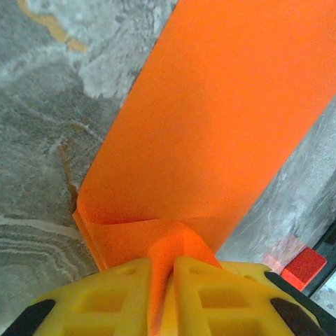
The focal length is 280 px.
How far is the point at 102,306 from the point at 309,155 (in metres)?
0.146

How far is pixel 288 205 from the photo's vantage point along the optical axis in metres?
0.197

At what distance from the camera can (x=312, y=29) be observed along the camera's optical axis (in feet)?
0.297

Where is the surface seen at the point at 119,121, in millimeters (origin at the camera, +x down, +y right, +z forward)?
(-10, -11, 60)

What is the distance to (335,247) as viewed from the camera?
43.9cm

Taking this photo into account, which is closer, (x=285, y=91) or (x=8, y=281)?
(x=8, y=281)

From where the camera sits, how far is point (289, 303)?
61 mm

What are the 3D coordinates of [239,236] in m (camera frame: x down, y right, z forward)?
(0.040, 0.042, 0.163)

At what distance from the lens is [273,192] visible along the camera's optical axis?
0.160m

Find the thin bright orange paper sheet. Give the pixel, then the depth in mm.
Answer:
(231, 126), 90 mm

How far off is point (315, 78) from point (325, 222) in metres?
0.335

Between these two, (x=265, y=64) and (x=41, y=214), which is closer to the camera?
(x=41, y=214)

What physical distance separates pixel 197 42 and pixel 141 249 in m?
0.060

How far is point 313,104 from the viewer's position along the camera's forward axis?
0.124 m

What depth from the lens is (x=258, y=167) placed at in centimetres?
12.3

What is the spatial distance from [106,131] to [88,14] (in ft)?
0.076

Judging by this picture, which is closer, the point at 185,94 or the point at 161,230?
the point at 185,94

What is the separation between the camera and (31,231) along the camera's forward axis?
0.200 ft
